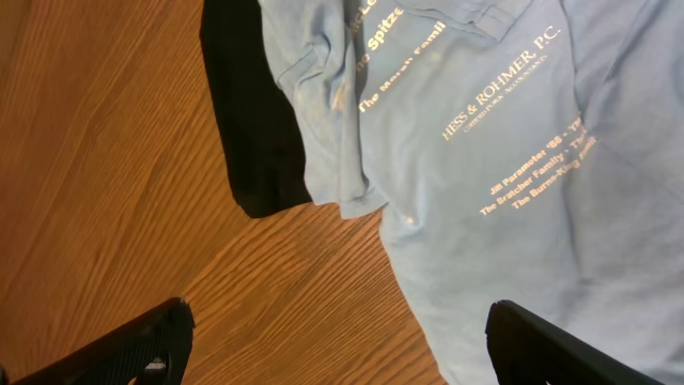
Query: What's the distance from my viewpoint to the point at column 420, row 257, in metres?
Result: Approximately 0.273 m.
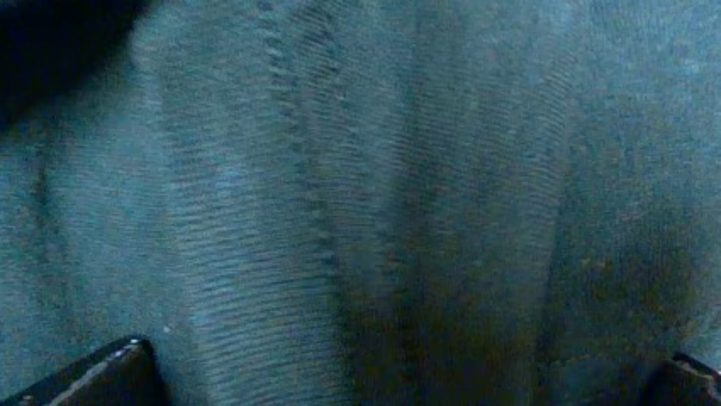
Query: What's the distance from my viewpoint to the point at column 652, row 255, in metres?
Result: Approximately 0.103 m.
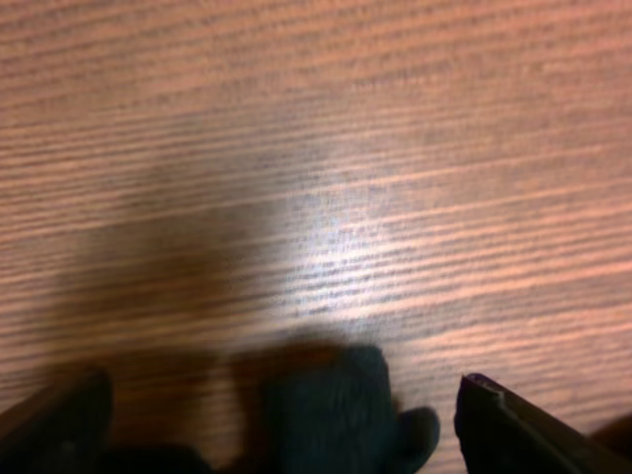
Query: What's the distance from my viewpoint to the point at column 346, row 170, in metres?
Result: Approximately 0.152 m.
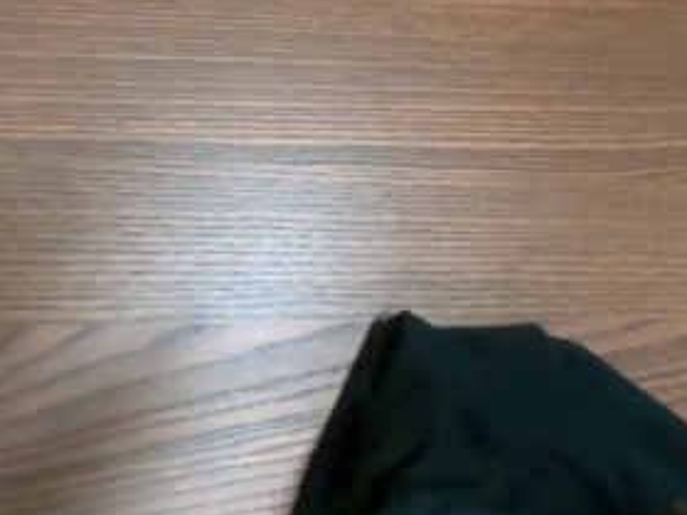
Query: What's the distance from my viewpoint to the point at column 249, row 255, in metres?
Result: Approximately 0.407 m.
